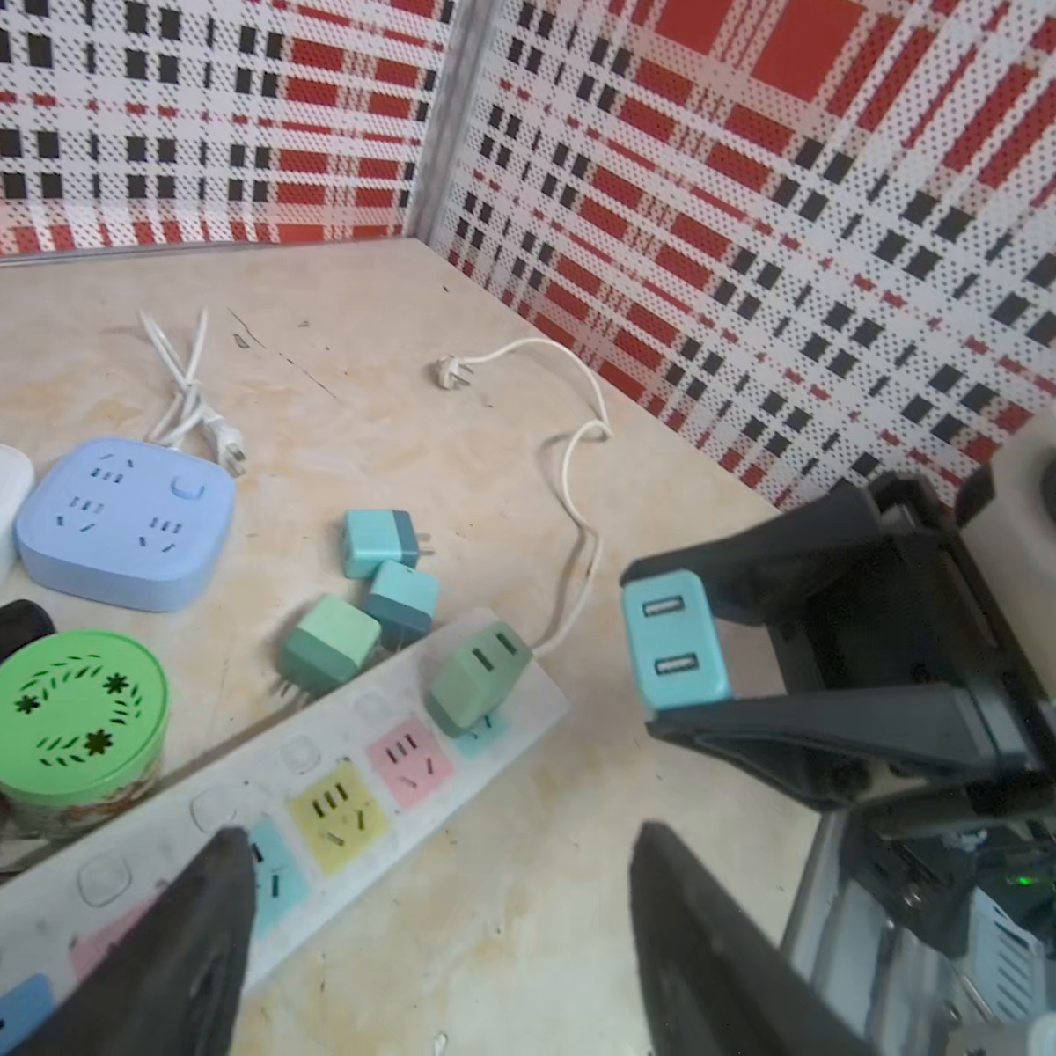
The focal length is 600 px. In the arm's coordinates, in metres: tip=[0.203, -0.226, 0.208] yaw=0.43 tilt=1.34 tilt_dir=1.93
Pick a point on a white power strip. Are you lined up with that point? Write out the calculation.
White power strip: pixel (338, 789)
Where the gripper would land, going straight down: below the image
Error right in the image ≈ 0.002 m
Error up in the image ≈ 0.091 m
Image right, in the arm's axes = (cos(yaw), sin(yaw)) = (cos(0.43), sin(0.43)) = (0.909, 0.417)
Image up, in the arm's axes = (-sin(yaw), cos(yaw)) = (-0.417, 0.909)
Move = error right × image right + error up × image up = 0.002 × (0.909, 0.417) + 0.091 × (-0.417, 0.909) = (-0.036, 0.084) m
Target = tip + move = (0.203, -0.226) + (-0.036, 0.084) = (0.167, -0.142) m
Distance to move = √((-0.036)² + 0.084²) = 0.091 m
Lined up (within 0.02 m)? 0.091 ≥ 0.02, so no
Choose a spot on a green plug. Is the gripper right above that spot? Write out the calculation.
Green plug: pixel (333, 640)
Where the gripper would land, going straight down: below the image
Error right in the image ≈ -0.010 m
Error up in the image ≈ 0.168 m
Image right, in the arm's axes = (cos(yaw), sin(yaw)) = (cos(0.43), sin(0.43)) = (0.909, 0.417)
Image up, in the arm's axes = (-sin(yaw), cos(yaw)) = (-0.417, 0.909)
Move = error right × image right + error up × image up = -0.010 × (0.909, 0.417) + 0.168 × (-0.417, 0.909) = (-0.079, 0.149) m
Target = tip + move = (0.203, -0.226) + (-0.079, 0.149) = (0.124, -0.077) m
Distance to move = √((-0.079)² + 0.149²) = 0.169 m
Lined up (within 0.02 m)? 0.169 ≥ 0.02, so no
